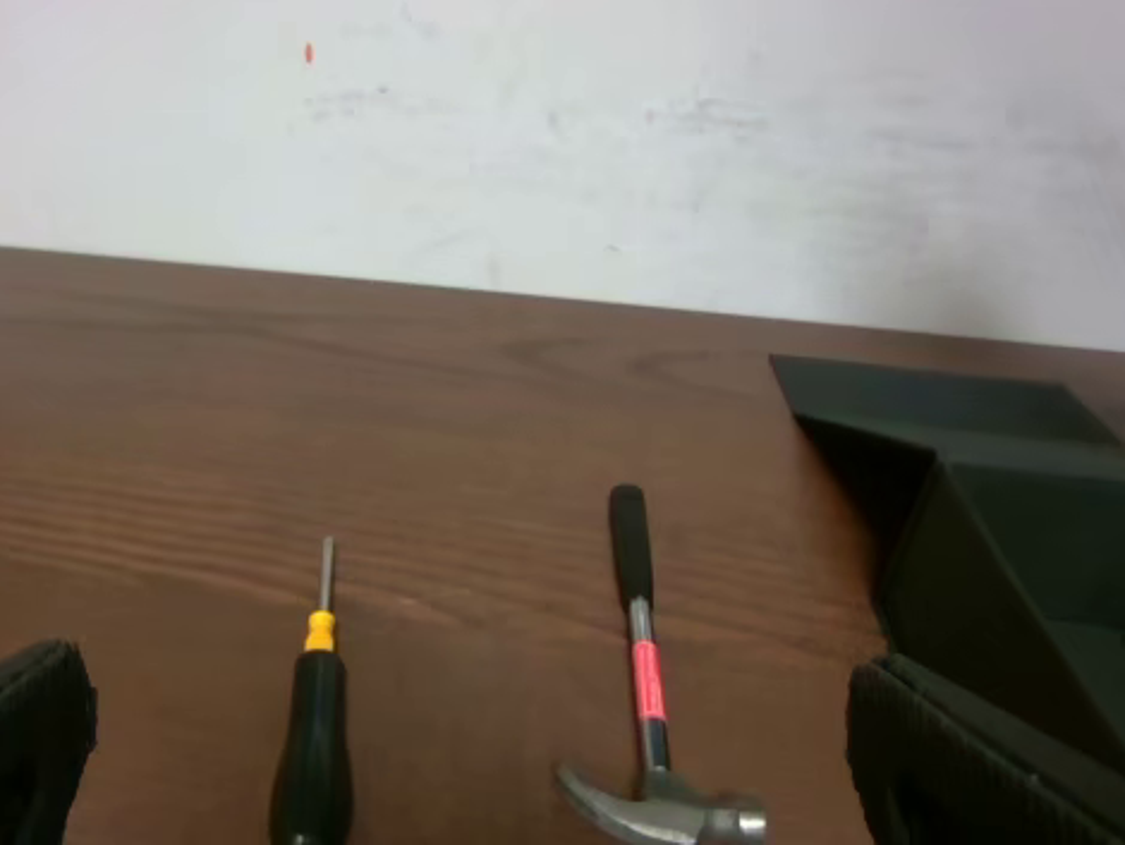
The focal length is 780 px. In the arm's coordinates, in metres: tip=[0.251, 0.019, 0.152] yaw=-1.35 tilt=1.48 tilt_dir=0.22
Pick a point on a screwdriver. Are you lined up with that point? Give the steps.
Screwdriver: pixel (307, 769)
Where the gripper would land if lowered vertically: below the image
Error right in the image ≈ -0.046 m
Error up in the image ≈ 0.088 m
Image right, in the arm's axes = (cos(yaw), sin(yaw)) = (cos(-1.35), sin(-1.35)) = (0.219, -0.976)
Image up, in the arm's axes = (-sin(yaw), cos(yaw)) = (0.976, 0.219)
Move = error right · image right + error up · image up = -0.046 · (0.219, -0.976) + 0.088 · (0.976, 0.219) = (0.076, 0.064) m
Target = tip + move = (0.251, 0.019) + (0.076, 0.064) = (0.327, 0.083) m
Length of the move = √(0.076² + 0.064²) = 0.099 m
Lined up (within 0.02 m)? 0.099 ≥ 0.02, so no
